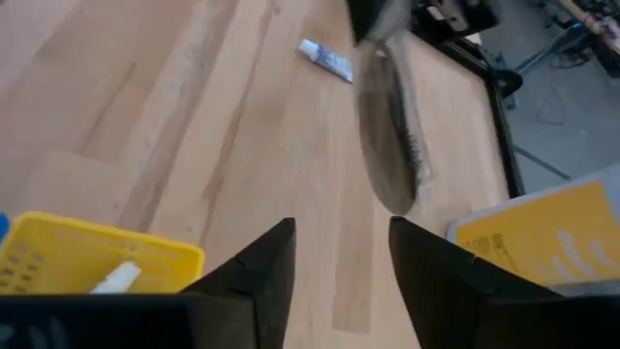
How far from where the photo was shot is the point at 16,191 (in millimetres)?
232

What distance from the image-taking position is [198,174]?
0.999 ft

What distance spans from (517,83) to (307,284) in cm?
69.8

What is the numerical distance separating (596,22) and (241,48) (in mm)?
2836

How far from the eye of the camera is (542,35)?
3.812 meters

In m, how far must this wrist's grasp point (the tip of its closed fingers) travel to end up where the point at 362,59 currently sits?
0.104

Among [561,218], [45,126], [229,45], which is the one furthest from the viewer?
[229,45]

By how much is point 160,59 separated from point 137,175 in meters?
0.137

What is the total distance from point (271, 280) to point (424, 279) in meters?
0.039

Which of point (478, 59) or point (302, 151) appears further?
point (478, 59)

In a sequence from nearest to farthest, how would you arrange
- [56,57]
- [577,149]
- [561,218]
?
[56,57], [561,218], [577,149]

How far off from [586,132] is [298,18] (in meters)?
4.149

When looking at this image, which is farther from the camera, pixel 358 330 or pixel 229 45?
pixel 229 45

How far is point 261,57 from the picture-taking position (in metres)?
0.405

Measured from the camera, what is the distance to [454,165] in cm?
52.0

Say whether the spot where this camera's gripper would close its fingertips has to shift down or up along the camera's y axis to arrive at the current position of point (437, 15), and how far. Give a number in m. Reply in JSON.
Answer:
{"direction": "up", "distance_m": 0.147}

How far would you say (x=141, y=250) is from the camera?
22.1 cm

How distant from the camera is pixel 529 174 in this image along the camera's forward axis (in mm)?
2474

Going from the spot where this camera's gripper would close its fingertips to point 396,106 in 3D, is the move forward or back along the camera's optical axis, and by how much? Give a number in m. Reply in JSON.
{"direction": "forward", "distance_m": 0.039}

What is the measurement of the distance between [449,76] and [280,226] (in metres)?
0.649

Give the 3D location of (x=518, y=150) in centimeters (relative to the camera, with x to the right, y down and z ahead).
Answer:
(169.0, -21.3, 254.1)

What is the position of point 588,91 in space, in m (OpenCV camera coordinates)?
(3.385, -1.042, 3.800)

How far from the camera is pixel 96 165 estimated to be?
0.869ft

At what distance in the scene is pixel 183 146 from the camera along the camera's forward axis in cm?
30.8

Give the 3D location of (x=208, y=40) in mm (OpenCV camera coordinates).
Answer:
(-124, -164, 375)

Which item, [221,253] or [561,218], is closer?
[221,253]

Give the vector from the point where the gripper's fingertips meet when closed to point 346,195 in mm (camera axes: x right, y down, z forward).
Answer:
(32, 4, 274)
